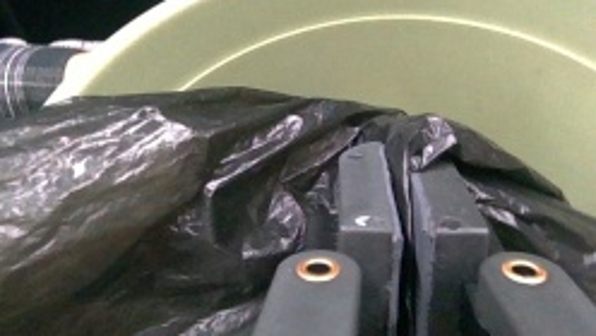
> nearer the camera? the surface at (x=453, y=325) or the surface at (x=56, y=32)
surface at (x=453, y=325)
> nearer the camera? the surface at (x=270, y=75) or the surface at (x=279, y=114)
surface at (x=279, y=114)
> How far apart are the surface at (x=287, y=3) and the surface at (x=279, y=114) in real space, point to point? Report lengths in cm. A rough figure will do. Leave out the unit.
9
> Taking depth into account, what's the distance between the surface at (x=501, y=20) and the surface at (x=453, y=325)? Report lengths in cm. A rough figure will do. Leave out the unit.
17
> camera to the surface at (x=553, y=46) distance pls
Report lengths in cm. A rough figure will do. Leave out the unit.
20
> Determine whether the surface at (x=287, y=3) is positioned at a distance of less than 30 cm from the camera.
yes
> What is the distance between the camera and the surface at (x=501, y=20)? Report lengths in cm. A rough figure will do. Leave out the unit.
21
